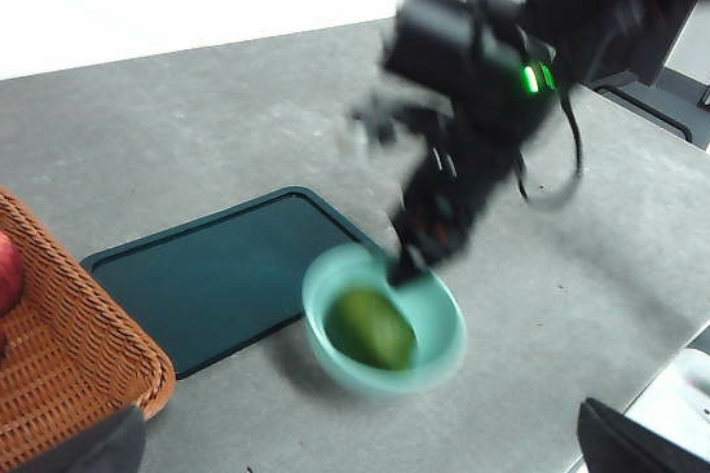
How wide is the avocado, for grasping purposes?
3.0 inches.
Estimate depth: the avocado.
18.0 inches.
